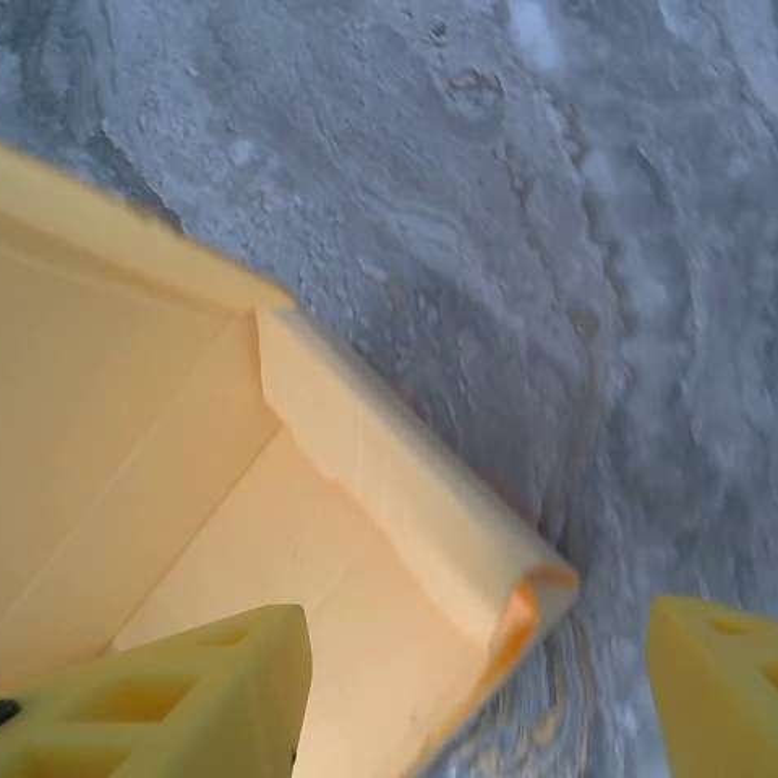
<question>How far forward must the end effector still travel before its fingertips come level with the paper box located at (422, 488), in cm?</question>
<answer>For the fingertips to be even with the paper box located at (422, 488), the arm must advance 4.3 centimeters.</answer>
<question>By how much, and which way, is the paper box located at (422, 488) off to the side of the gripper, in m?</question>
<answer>Measured sideways from the fingers, the position of the paper box located at (422, 488) is 0.011 meters to the left.</answer>
